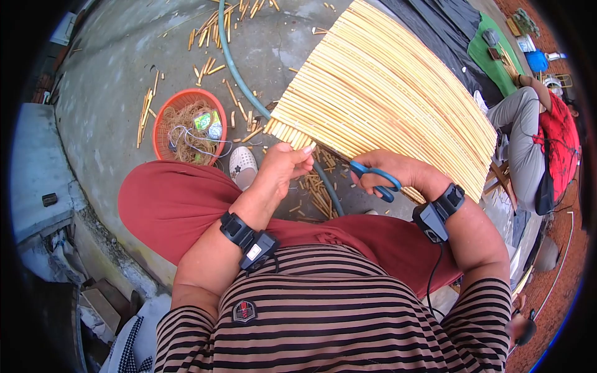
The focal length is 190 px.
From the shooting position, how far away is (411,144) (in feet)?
1.140

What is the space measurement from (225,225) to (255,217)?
4.8 cm

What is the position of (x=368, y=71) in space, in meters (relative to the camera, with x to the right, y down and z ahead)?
(0.129, -0.228, 0.314)

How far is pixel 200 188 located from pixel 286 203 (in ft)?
1.303

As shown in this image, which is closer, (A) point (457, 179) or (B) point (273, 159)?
(B) point (273, 159)

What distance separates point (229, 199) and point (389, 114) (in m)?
0.351

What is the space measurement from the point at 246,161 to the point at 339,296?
48.6 centimetres

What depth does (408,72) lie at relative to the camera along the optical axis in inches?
12.58

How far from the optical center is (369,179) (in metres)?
0.281

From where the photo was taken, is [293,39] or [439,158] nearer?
[439,158]

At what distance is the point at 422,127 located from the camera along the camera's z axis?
345 mm

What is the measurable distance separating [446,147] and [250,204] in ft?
1.470

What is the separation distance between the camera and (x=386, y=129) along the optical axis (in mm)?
338

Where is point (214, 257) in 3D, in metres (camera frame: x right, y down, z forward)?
(-0.134, 0.109, 0.255)

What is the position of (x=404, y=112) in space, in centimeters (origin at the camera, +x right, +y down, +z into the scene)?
(21.0, -15.4, 33.5)

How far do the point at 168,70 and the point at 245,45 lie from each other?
32.4 centimetres

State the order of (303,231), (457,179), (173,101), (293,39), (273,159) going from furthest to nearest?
1. (293,39)
2. (173,101)
3. (457,179)
4. (303,231)
5. (273,159)

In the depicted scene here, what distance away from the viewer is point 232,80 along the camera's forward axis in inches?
21.98

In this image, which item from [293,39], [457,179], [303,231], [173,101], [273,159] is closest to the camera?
[273,159]

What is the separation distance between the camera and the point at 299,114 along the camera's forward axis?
0.321m

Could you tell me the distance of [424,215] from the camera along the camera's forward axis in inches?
8.94

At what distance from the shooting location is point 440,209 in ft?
0.763
